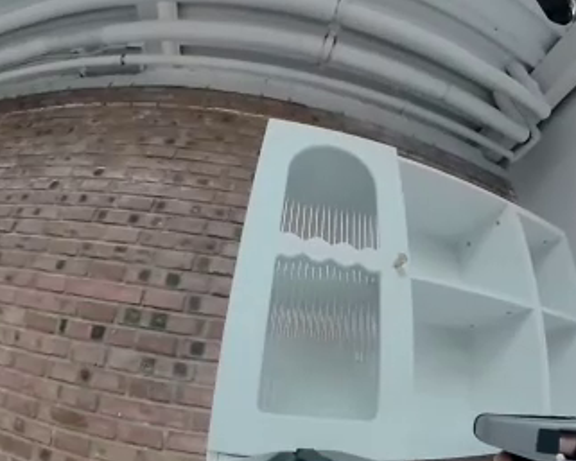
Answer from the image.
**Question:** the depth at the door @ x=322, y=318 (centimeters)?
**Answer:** 39.0 cm

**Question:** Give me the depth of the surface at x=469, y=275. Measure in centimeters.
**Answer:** 74.8 cm

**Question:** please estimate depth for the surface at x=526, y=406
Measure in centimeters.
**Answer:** 40.4 cm

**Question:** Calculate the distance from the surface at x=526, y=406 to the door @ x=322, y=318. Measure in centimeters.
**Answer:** 55.0 cm

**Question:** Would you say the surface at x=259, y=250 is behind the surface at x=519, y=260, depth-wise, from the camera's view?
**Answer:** No

